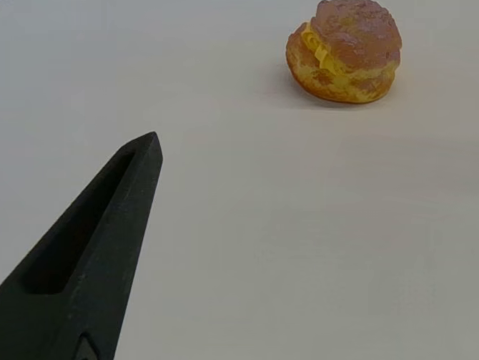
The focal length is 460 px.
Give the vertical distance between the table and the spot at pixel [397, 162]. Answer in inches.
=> 0.0 in
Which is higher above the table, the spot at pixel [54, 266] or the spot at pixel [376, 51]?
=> The spot at pixel [54, 266]
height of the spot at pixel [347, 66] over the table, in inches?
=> 1.2 in
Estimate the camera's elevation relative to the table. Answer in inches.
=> 6.9 in
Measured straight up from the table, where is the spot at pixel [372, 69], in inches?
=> 1.0 in
